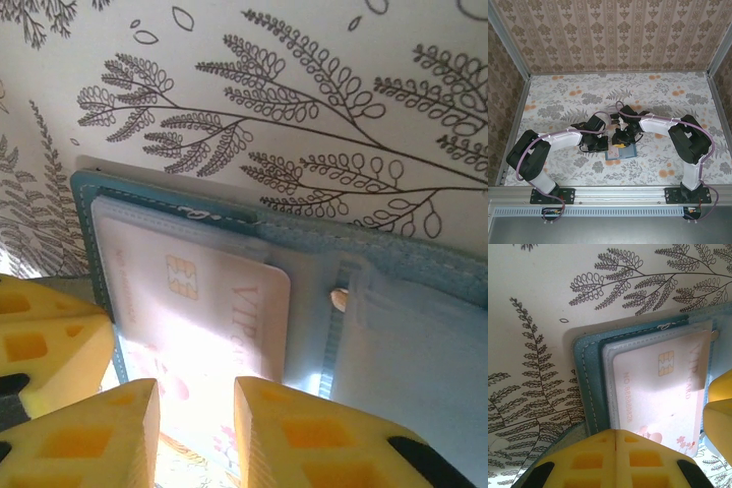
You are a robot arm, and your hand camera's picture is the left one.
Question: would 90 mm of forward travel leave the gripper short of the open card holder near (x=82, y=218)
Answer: no

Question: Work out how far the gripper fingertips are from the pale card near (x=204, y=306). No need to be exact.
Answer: 0.02 m

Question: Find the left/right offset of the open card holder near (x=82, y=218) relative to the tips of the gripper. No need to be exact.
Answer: left: 0.03 m

